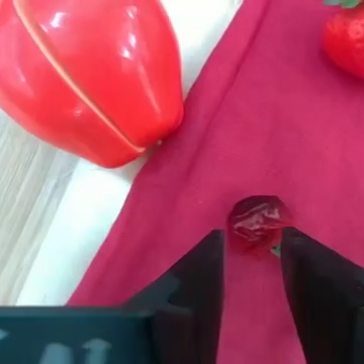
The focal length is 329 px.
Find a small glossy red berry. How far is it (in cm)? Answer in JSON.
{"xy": [259, 219], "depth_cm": 12.1}
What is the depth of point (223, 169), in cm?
13.2
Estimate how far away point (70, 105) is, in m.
0.090
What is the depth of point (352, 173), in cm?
13.5
